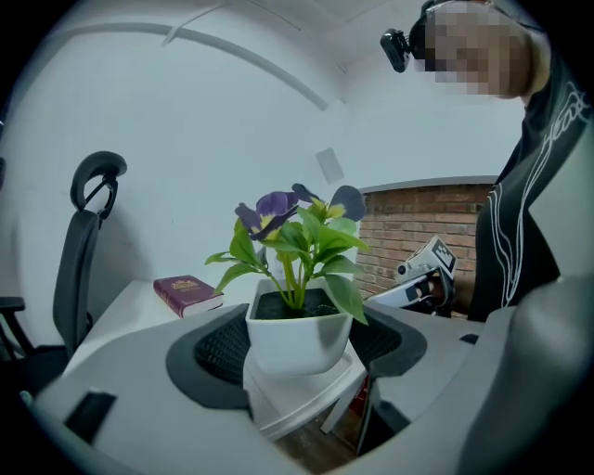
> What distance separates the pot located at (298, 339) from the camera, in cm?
6.8
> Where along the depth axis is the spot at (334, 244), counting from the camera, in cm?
8.1
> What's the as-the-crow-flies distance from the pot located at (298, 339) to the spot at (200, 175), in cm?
66.2
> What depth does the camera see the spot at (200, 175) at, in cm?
48.8
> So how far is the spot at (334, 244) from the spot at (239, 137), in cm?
75.0
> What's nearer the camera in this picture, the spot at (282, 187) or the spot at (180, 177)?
spot at (180, 177)
